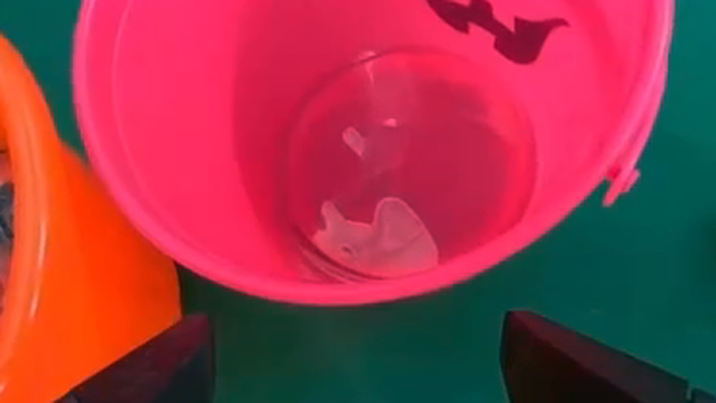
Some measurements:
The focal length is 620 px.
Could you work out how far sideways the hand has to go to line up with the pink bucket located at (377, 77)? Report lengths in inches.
right 0.7
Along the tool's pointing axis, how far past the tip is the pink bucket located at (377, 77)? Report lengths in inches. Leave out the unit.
7.2
